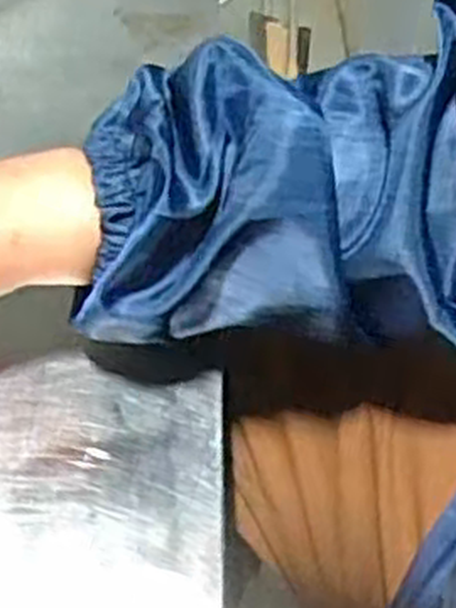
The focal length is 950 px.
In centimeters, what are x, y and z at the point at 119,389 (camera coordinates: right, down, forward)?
(-5.0, 3.9, 43.5)

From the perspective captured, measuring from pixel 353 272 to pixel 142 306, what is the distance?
7.8 cm

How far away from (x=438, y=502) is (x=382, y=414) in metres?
0.05

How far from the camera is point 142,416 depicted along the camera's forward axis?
1.411 ft

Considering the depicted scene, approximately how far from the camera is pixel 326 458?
515 millimetres

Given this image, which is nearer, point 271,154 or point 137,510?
point 271,154

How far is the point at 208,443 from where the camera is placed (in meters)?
0.43

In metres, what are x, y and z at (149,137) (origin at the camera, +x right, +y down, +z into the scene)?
(-0.028, -0.059, 0.336)

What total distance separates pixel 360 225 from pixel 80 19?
291mm

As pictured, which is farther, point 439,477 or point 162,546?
point 439,477

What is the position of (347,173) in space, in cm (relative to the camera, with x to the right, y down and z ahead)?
(4.3, -4.7, 34.7)

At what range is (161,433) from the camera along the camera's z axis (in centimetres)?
42.7

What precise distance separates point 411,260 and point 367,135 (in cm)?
4.8

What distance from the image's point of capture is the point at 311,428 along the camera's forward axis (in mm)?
520

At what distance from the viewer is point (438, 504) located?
0.49m

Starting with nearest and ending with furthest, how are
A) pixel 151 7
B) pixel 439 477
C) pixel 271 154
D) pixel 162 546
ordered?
pixel 271 154 → pixel 162 546 → pixel 439 477 → pixel 151 7

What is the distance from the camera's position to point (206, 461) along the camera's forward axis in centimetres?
42.0

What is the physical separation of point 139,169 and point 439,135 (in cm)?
10.9

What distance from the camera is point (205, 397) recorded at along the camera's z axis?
1.440ft

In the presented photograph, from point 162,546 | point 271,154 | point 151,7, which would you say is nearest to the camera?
point 271,154

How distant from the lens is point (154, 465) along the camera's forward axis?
418 millimetres

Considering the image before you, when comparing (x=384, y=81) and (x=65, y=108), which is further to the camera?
(x=65, y=108)
